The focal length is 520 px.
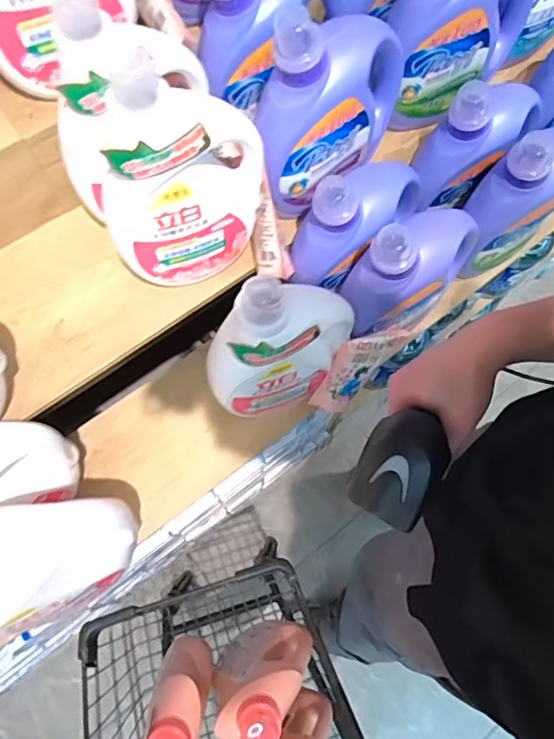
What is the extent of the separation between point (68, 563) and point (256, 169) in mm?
514

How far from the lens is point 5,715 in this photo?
4.581 feet

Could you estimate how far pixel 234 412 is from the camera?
775 mm

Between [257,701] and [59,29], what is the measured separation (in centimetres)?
84.9

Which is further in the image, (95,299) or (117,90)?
(95,299)

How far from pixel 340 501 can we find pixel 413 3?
1.255 m

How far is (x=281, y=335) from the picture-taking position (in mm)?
589

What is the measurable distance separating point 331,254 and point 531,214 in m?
0.325

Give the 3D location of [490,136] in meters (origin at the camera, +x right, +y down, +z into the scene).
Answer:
(0.316, -0.345, 0.773)

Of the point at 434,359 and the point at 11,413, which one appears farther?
the point at 11,413

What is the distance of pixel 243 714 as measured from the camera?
70.8cm

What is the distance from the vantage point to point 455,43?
2.441 feet

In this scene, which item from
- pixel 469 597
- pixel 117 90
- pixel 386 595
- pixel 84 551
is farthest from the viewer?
pixel 386 595

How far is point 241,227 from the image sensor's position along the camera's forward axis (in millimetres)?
692

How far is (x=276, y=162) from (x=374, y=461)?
1.438 ft

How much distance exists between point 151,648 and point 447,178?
978 millimetres

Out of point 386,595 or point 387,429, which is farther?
point 386,595

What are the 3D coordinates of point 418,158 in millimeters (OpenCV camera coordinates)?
(231, -345, 852)

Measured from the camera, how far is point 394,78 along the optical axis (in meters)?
0.723

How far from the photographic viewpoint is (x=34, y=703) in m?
1.405

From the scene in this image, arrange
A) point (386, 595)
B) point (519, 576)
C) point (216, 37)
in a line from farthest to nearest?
point (386, 595), point (216, 37), point (519, 576)

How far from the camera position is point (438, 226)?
0.701 metres

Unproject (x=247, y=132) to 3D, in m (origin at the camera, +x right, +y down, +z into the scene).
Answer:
(-0.034, -0.273, 0.600)
